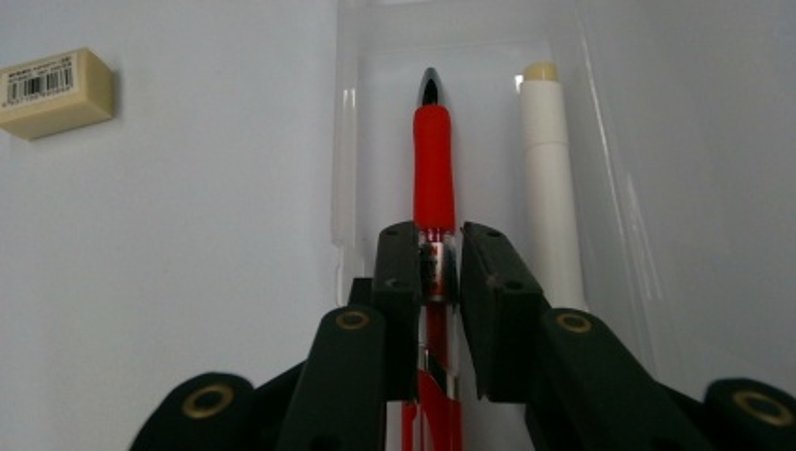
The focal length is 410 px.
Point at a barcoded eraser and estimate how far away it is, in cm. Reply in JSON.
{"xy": [57, 89], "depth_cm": 13.6}
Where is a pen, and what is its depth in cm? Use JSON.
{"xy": [554, 262], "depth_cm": 10.4}
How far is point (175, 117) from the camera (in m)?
0.143
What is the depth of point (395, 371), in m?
0.071
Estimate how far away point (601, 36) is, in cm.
13.7
